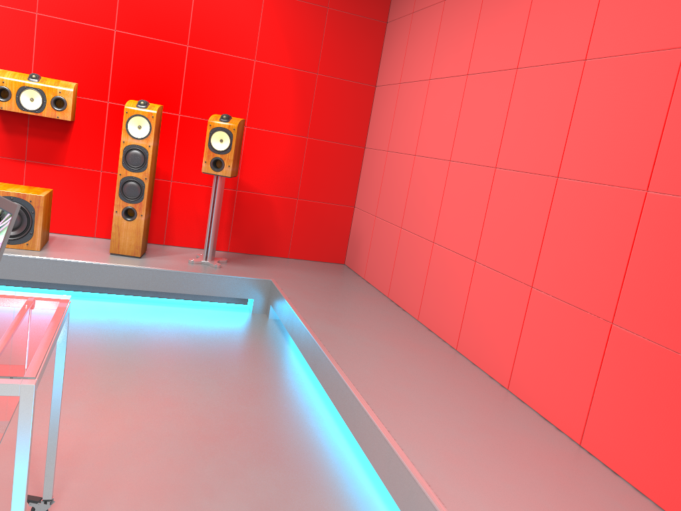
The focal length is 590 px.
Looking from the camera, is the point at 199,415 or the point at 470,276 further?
the point at 470,276

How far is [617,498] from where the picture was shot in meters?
1.95

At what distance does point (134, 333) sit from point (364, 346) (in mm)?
1325

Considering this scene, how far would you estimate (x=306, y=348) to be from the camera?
3105mm

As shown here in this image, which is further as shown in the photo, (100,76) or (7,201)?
(100,76)

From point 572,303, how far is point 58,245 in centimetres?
328

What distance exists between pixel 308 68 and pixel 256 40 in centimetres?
44

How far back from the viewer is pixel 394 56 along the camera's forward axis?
178 inches

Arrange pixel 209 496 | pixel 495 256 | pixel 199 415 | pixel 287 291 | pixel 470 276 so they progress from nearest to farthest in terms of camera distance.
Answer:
1. pixel 209 496
2. pixel 199 415
3. pixel 495 256
4. pixel 470 276
5. pixel 287 291

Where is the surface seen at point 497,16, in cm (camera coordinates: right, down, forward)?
(85, -128, 318)

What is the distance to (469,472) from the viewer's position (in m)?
1.95

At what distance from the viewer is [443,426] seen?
2.26m

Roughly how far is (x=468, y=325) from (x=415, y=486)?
55.2 inches

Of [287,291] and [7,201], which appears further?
[287,291]

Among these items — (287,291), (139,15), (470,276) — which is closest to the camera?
(470,276)

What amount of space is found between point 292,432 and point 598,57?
6.61 feet

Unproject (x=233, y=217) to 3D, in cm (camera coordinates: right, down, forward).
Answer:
(-86, -30, 470)

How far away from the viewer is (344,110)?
15.7ft

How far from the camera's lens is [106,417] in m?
2.38

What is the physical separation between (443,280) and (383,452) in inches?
59.5

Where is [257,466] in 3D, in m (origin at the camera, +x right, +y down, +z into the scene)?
(-0.31, 0.79, 2.22)

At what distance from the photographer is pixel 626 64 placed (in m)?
2.27

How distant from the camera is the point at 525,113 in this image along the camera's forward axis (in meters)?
2.85
